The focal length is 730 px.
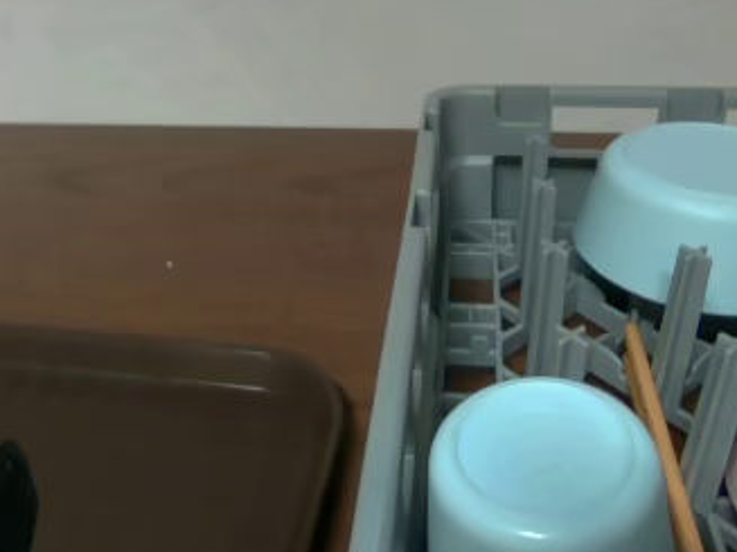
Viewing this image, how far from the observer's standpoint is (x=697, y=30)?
52.4 cm

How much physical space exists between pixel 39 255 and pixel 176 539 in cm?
25.0

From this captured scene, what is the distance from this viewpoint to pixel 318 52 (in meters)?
0.57

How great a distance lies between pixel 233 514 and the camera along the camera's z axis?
29.4cm

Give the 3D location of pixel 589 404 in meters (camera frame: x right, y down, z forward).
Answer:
(0.055, 0.032, 0.185)

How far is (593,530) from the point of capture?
0.532ft

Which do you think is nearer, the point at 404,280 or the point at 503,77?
the point at 404,280

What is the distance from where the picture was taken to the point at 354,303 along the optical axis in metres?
0.41

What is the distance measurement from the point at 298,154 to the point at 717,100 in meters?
0.30

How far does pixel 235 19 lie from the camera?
0.57 m

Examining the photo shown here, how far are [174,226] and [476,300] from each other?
0.21 metres

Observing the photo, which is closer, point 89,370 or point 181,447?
point 181,447

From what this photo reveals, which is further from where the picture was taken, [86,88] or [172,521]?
[86,88]

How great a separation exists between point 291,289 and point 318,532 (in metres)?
0.17

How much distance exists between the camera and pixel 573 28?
1.756 ft

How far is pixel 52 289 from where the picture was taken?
0.43 metres

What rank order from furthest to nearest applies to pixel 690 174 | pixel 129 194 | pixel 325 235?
pixel 129 194, pixel 325 235, pixel 690 174

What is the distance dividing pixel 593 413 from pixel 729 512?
0.419 feet

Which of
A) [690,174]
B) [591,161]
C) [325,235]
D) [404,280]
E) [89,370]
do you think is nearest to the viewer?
[404,280]

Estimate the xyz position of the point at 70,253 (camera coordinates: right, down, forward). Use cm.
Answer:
(-18.8, -1.5, 46.3)

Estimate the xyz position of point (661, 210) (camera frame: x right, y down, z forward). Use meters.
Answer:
(0.126, -0.028, 0.311)

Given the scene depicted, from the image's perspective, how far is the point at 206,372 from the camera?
35.8cm

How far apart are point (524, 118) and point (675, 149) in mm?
101
